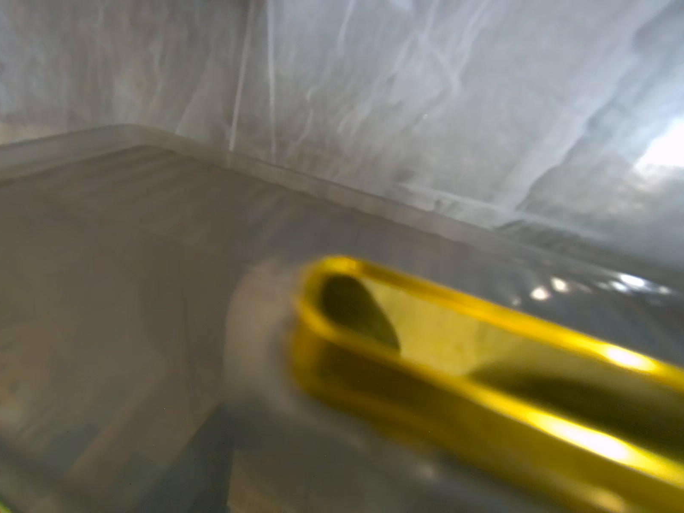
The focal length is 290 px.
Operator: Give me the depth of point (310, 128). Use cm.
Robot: 7.6
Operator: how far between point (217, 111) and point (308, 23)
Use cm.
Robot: 3.4
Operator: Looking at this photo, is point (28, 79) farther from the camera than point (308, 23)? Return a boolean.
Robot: true
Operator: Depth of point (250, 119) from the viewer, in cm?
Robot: 7.9
